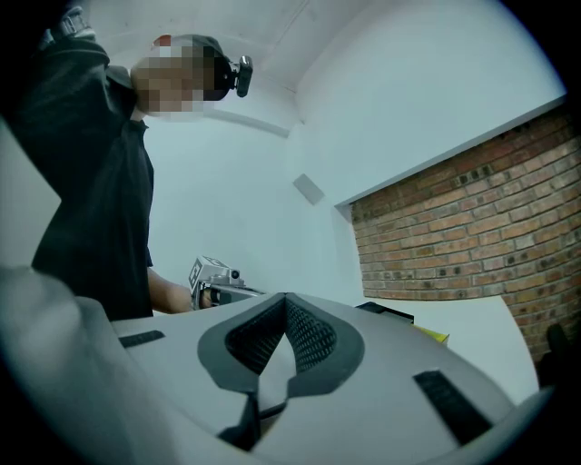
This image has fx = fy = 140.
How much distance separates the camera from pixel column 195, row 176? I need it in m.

0.688 m

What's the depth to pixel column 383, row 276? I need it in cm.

74.1 cm

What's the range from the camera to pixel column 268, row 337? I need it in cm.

8.3 cm

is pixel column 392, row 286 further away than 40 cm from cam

Yes

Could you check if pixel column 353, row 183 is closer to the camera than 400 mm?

No

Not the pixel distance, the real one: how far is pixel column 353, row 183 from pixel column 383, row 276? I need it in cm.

61.6 cm

